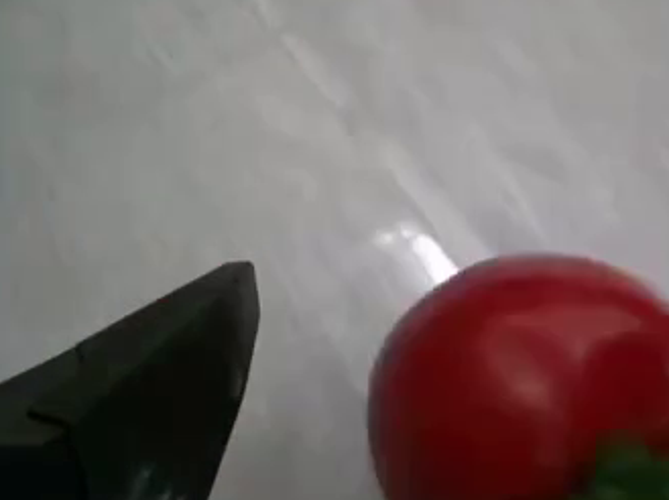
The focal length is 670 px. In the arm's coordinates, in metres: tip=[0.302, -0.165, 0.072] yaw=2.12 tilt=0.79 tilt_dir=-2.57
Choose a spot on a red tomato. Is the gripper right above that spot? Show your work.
Red tomato: pixel (533, 391)
Where the gripper would land: (465, 323)
Error right in the picture ~ 0.011 m
Error up in the picture ~ -0.013 m
Picture right, in the arm's axes = (cos(yaw), sin(yaw)) = (cos(2.12), sin(2.12)) = (-0.522, 0.853)
Picture up, in the arm's axes = (-sin(yaw), cos(yaw)) = (-0.853, -0.522)
Move = error right * picture right + error up * picture up = 0.011 * (-0.522, 0.853) + (-0.013) * (-0.853, -0.522) = (0.005, 0.016) m
Goal = tip + move = (0.302, -0.165) + (0.005, 0.016) = (0.307, -0.149) m
Length of the move = sqrt(0.005**2 + 0.016**2) = 0.017 m
Lined up (within 0.02 m)? 0.017 < 0.02, so yes
